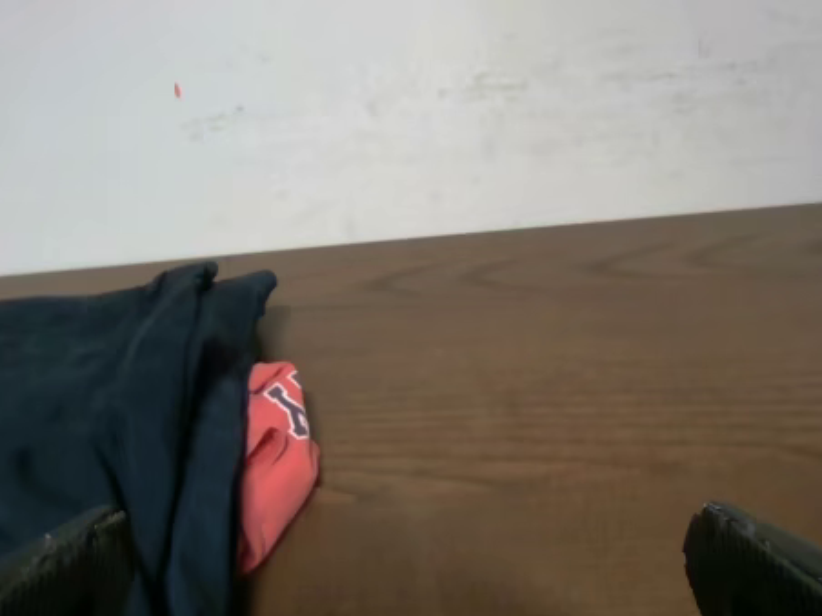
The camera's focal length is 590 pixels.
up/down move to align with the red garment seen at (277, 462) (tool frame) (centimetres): 12.7 down
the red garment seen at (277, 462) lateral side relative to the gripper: left
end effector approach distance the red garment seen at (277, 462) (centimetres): 17.5
